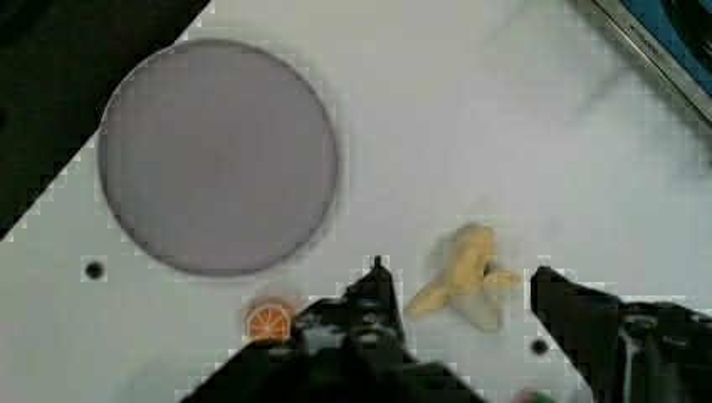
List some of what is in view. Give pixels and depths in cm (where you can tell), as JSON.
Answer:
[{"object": "pale yellow banana", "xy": [460, 277], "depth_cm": 55.8}, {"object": "lilac-grey plate", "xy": [217, 155]}]

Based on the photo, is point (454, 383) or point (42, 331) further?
point (42, 331)

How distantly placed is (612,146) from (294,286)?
15.11 inches

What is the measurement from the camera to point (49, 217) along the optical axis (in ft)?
1.854

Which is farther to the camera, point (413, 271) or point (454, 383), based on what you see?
point (413, 271)

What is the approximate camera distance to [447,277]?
56.4cm

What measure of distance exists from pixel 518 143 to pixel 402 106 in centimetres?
13.5

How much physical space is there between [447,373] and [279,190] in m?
0.480

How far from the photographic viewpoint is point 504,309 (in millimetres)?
569

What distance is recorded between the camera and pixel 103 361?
568mm

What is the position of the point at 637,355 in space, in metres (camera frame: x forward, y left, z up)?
(0.118, -0.061, -0.036)

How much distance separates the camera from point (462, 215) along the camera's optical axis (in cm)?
57.1

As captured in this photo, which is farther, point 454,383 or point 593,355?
point 593,355

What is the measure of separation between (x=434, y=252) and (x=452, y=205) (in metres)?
0.056

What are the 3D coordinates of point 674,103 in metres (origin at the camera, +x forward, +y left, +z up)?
(0.576, -0.342, 0.104)

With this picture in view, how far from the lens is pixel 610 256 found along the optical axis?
1.877 ft

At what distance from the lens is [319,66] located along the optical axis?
0.558 meters

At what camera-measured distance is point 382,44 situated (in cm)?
56.2
